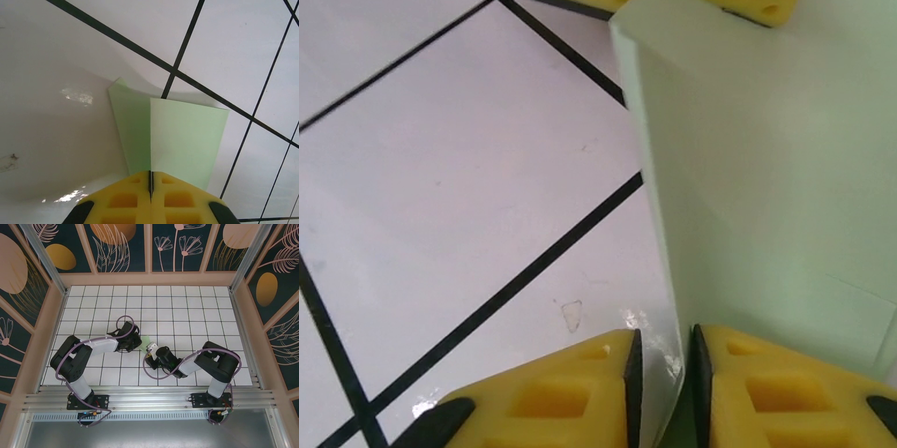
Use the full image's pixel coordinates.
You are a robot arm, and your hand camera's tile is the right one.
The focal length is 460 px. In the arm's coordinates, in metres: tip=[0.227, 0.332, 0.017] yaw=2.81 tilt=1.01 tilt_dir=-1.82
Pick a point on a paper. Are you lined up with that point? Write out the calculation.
Paper: pixel (809, 133)
Where the gripper would land if it went straight down: (674, 358)
Error right in the picture ≈ 0.038 m
Error up in the picture ≈ 0.054 m
Picture right, in the arm's axes = (cos(yaw), sin(yaw)) = (cos(2.81), sin(2.81)) = (-0.946, 0.326)
Picture up, in the arm's axes = (-sin(yaw), cos(yaw)) = (-0.326, -0.946)
Move = error right × picture right + error up × picture up = 0.038 × (-0.946, 0.326) + 0.054 × (-0.326, -0.946) = (-0.054, -0.039) m
New position = tip + move = (0.227, 0.332) + (-0.054, -0.039) = (0.173, 0.293) m
Length of the move = √((-0.054)² + (-0.039)²) = 0.067 m
Lined up (within 0.02 m)? 0.067 ≥ 0.02, so no
